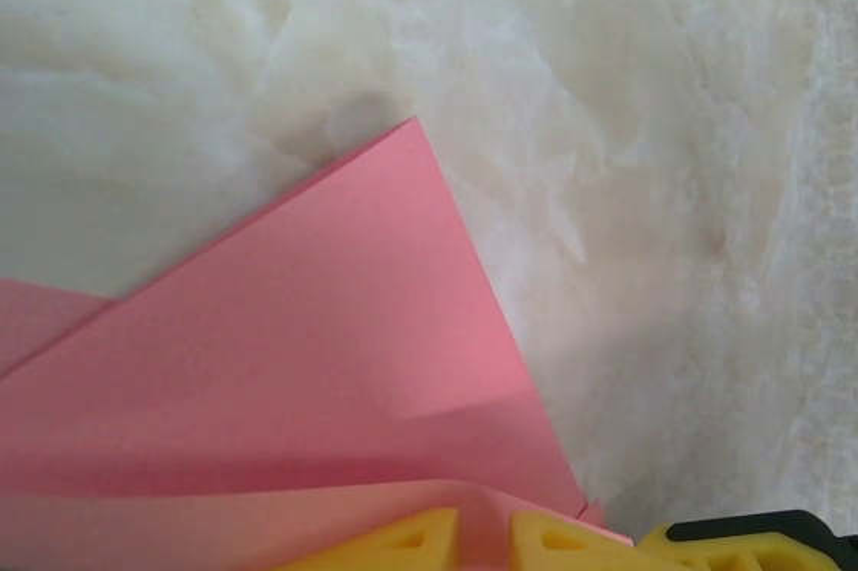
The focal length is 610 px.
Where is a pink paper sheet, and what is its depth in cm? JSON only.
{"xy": [331, 345], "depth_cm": 9.0}
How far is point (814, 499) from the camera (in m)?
0.30
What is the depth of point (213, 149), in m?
0.08
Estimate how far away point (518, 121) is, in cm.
12.5
